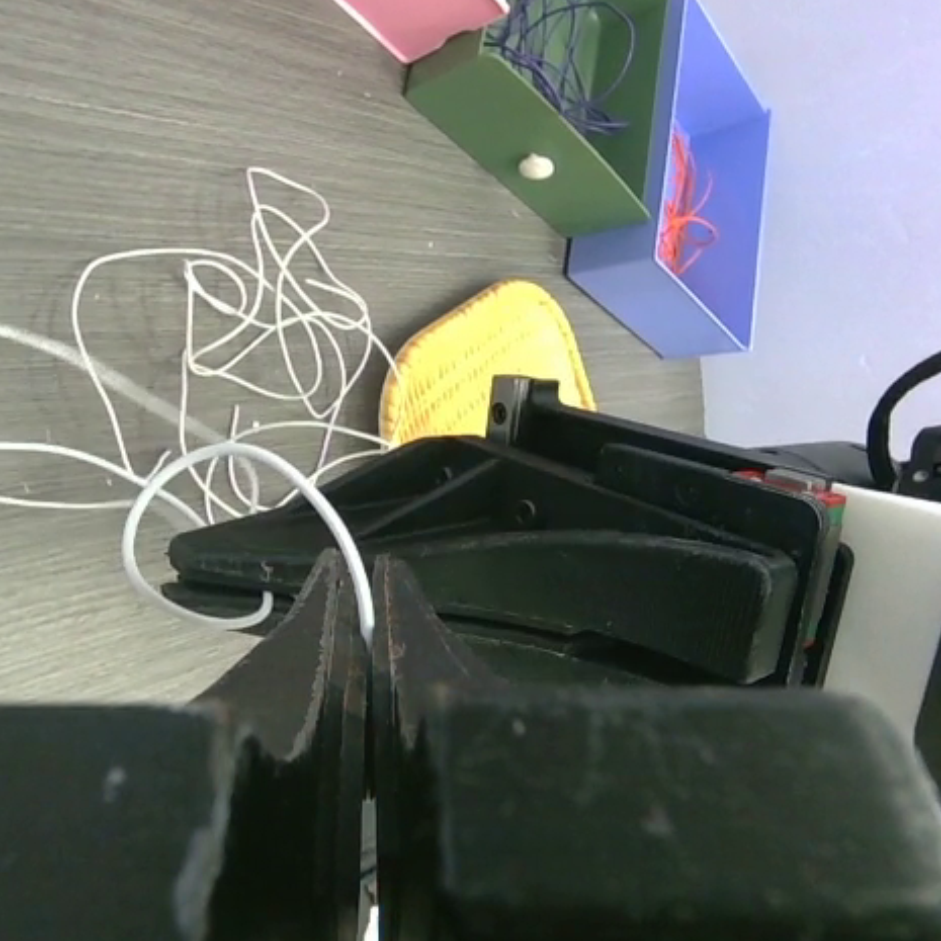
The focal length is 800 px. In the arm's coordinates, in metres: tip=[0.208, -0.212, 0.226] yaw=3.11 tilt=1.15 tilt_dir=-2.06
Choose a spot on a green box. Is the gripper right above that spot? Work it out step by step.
Green box: pixel (468, 92)
Going straight down, the gripper lands at: (275, 565)
Offset right in the image ≈ 0.234 m
Offset up in the image ≈ 0.259 m
Image right, in the arm's axes = (cos(yaw), sin(yaw)) = (cos(3.11), sin(3.11)) = (-1.000, 0.032)
Image up, in the arm's axes = (-sin(yaw), cos(yaw)) = (-0.032, -1.000)
Move = offset right × image right + offset up × image up = 0.234 × (-1.000, 0.032) + 0.259 × (-0.032, -1.000) = (-0.242, -0.252) m
Target = tip + move = (0.208, -0.212) + (-0.242, -0.252) = (-0.034, -0.464) m
Distance to move = √((-0.242)² + (-0.252)²) = 0.349 m
Lined up (within 0.02 m)? 0.349 ≥ 0.02, so no
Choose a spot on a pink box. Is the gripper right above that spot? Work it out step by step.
Pink box: pixel (409, 17)
Going straight down, the gripper lands at: (275, 565)
Offset right in the image ≈ 0.195 m
Offset up in the image ≈ 0.289 m
Image right, in the arm's axes = (cos(yaw), sin(yaw)) = (cos(3.11), sin(3.11)) = (-1.000, 0.032)
Image up, in the arm's axes = (-sin(yaw), cos(yaw)) = (-0.032, -1.000)
Move = offset right × image right + offset up × image up = 0.195 × (-1.000, 0.032) + 0.289 × (-0.032, -1.000) = (-0.204, -0.283) m
Target = tip + move = (0.208, -0.212) + (-0.204, -0.283) = (0.004, -0.495) m
Distance to move = √((-0.204)² + (-0.283)²) = 0.349 m
Lined up (within 0.02 m)? 0.349 ≥ 0.02, so no
